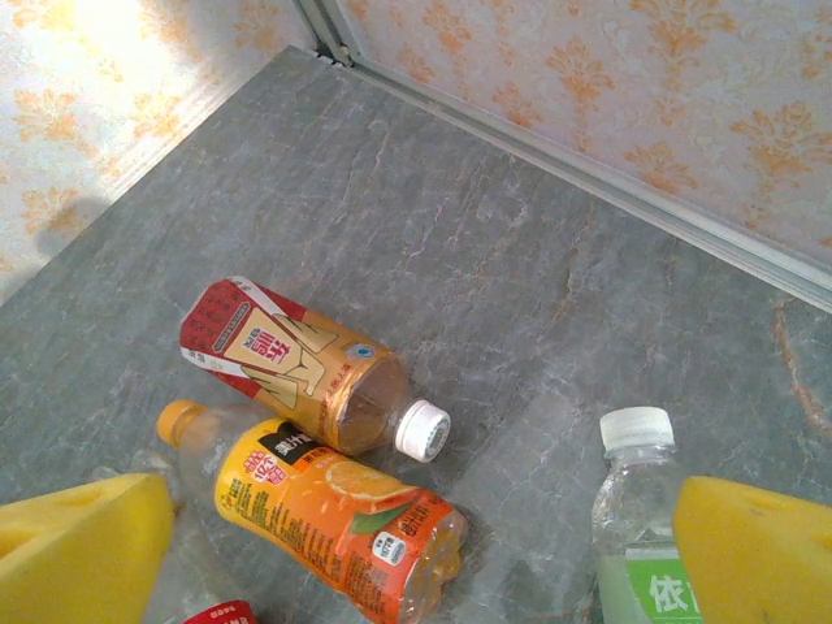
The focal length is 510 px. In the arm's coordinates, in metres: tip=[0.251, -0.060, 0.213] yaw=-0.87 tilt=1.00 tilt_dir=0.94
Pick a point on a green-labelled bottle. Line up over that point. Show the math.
Green-labelled bottle: at (637, 520)
Going straight down, the gripper lands at: (560, 552)
Error right in the picture: about 0.039 m
Error up in the picture: about 0.009 m
Picture right, in the arm's axes = (cos(yaw), sin(yaw)) = (cos(-0.87), sin(-0.87)) = (0.645, -0.764)
Picture up, in the arm's axes = (-sin(yaw), cos(yaw)) = (0.764, 0.645)
Move = error right * picture right + error up * picture up = 0.039 * (0.645, -0.764) + 0.009 * (0.764, 0.645) = (0.032, -0.024) m
Target = tip + move = (0.251, -0.060) + (0.032, -0.024) = (0.283, -0.084) m
Distance to move = sqrt(0.032^2 + (-0.024)^2) = 0.040 m
Lined up before moving (within 0.02 m)? 0.040 >= 0.02, so no
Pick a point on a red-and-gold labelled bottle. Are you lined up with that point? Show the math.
Red-and-gold labelled bottle: at (298, 365)
Going straight down, the gripper lands at: (560, 552)
Error right in the picture: about -0.122 m
Error up in the picture: about 0.094 m
Picture right, in the arm's axes = (cos(yaw), sin(yaw)) = (cos(-0.87), sin(-0.87)) = (0.645, -0.764)
Picture up, in the arm's axes = (-sin(yaw), cos(yaw)) = (0.764, 0.645)
Move = error right * picture right + error up * picture up = -0.122 * (0.645, -0.764) + 0.094 * (0.764, 0.645) = (-0.007, 0.154) m
Target = tip + move = (0.251, -0.060) + (-0.007, 0.154) = (0.244, 0.094) m
Distance to move = sqrt((-0.007)^2 + 0.154^2) = 0.154 m
Lined up (within 0.02 m)? 0.154 >= 0.02, so no
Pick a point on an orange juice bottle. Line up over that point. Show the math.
Orange juice bottle: at (339, 520)
Going straight down, the gripper lands at: (560, 552)
Error right in the picture: about -0.093 m
Error up in the picture: about 0.013 m
Picture right, in the arm's axes = (cos(yaw), sin(yaw)) = (cos(-0.87), sin(-0.87)) = (0.645, -0.764)
Picture up, in the arm's axes = (-sin(yaw), cos(yaw)) = (0.764, 0.645)
Move = error right * picture right + error up * picture up = -0.093 * (0.645, -0.764) + 0.013 * (0.764, 0.645) = (-0.050, 0.079) m
Target = tip + move = (0.251, -0.060) + (-0.050, 0.079) = (0.201, 0.019) m
Distance to move = sqrt((-0.050)^2 + 0.079^2) = 0.093 m
Lined up before moving (within 0.02 m)? 0.093 >= 0.02, so no
